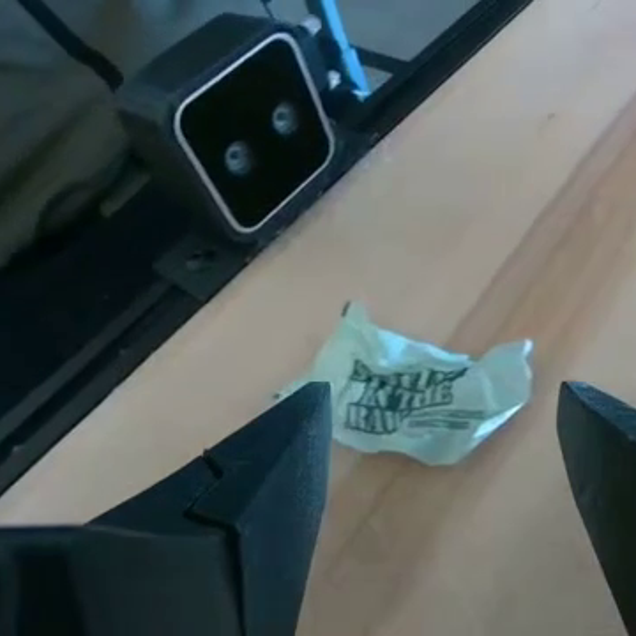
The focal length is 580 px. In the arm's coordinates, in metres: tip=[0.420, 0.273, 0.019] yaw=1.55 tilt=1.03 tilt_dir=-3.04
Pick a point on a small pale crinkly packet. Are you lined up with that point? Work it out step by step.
Small pale crinkly packet: pixel (424, 400)
Going straight down, the gripper lands at: (468, 451)
Offset right in the image ≈ -0.009 m
Offset up in the image ≈ 0.014 m
Image right, in the arm's axes = (cos(yaw), sin(yaw)) = (cos(1.55), sin(1.55)) = (0.021, 1.000)
Image up, in the arm's axes = (-sin(yaw), cos(yaw)) = (-1.000, 0.021)
Move = offset right * image right + offset up * image up = -0.009 * (0.021, 1.000) + 0.014 * (-1.000, 0.021) = (-0.014, -0.009) m
Goal = tip + move = (0.420, 0.273) + (-0.014, -0.009) = (0.406, 0.264) m
Length of the move = sqrt((-0.014)^2 + (-0.009)^2) = 0.017 m
Lined up (within 0.02 m)? 0.017 < 0.02, so yes
